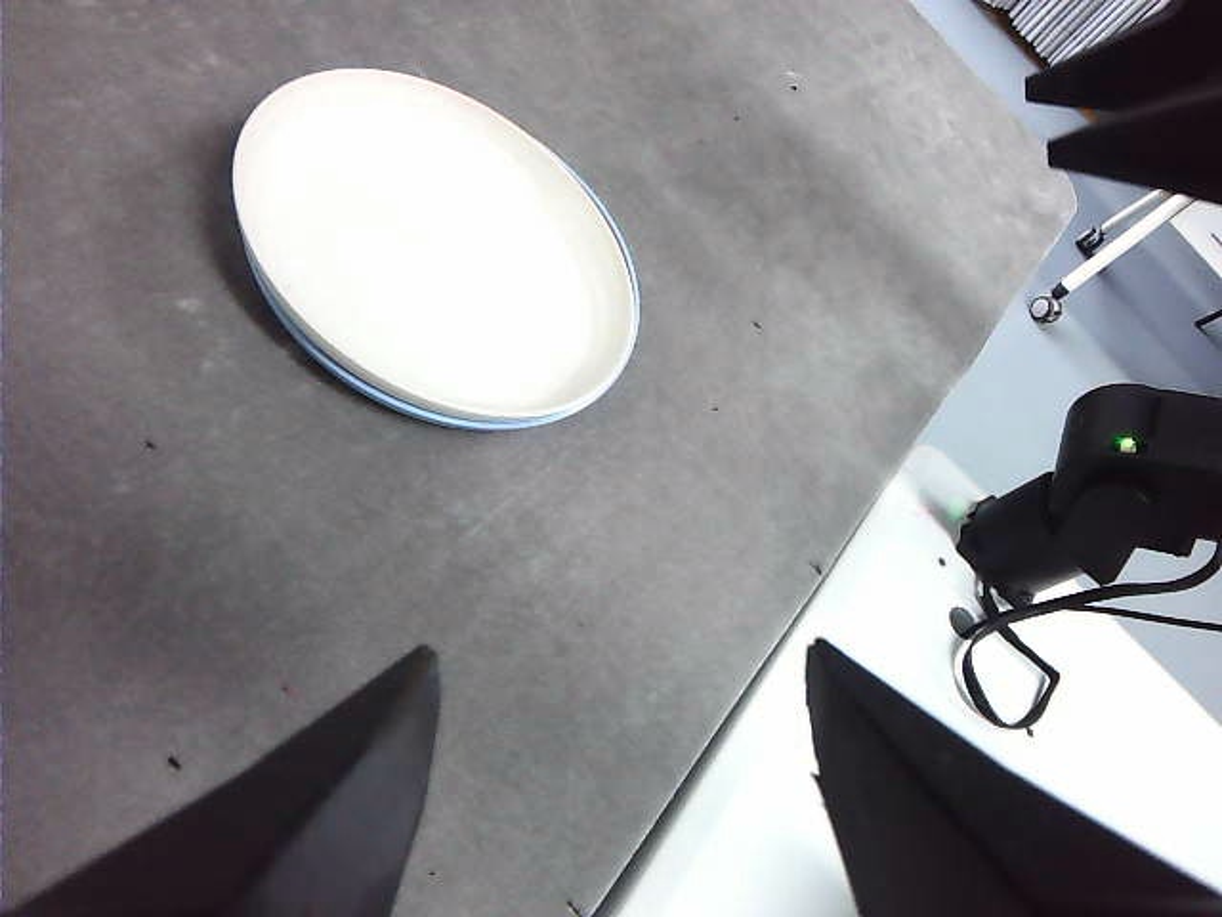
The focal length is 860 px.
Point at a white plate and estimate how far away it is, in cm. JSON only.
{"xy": [434, 249], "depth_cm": 44.9}
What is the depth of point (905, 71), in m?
0.798
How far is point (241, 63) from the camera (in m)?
0.449
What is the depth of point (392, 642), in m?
0.354
